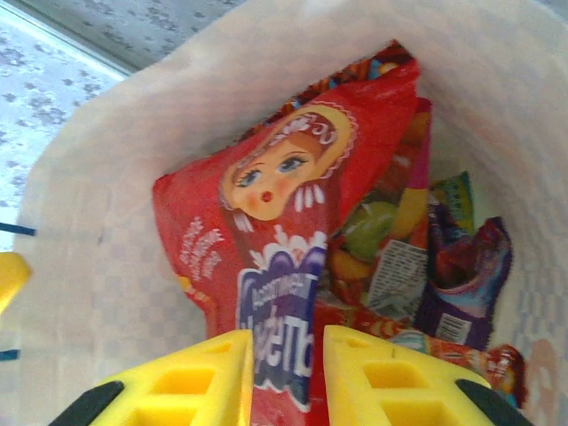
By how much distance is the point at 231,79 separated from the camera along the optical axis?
0.18 m

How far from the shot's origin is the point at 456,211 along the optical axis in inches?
10.86

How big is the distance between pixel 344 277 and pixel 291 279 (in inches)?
3.46

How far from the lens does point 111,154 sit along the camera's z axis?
224 millimetres

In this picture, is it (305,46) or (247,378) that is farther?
(305,46)

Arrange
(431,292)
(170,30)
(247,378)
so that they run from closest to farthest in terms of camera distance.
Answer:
(247,378)
(431,292)
(170,30)

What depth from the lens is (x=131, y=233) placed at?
0.26 metres

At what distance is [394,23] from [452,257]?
15.5 centimetres

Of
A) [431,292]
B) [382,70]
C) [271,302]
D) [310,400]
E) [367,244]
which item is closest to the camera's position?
[310,400]

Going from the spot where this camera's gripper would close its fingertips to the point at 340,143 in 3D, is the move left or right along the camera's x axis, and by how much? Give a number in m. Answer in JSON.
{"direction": "right", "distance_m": 0.021}

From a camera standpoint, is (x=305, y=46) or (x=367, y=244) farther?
(x=367, y=244)

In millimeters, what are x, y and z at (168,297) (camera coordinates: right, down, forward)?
(-93, 67, 275)

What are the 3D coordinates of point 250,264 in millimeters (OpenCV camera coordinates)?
(-16, 24, 162)

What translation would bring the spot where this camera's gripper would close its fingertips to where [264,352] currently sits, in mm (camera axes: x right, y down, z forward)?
(-9, 18, 38)

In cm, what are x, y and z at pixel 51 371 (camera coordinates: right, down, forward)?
(-13.9, 9.4, 20.5)

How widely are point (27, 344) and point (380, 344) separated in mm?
219

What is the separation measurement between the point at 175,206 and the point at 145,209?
0.06 m

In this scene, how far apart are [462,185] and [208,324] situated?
22.9 cm

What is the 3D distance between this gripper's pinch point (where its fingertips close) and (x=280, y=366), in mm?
28

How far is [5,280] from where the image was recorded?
0.16 meters

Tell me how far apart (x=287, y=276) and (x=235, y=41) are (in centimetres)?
10.4

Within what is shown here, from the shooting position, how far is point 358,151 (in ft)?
0.45

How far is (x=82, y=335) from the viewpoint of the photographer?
22.7 cm

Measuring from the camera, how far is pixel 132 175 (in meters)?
0.24

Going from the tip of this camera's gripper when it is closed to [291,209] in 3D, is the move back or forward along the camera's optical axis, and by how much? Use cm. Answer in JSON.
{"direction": "forward", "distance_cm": 3.7}

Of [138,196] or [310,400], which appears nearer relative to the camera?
[310,400]

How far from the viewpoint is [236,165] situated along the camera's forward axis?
6.63 inches
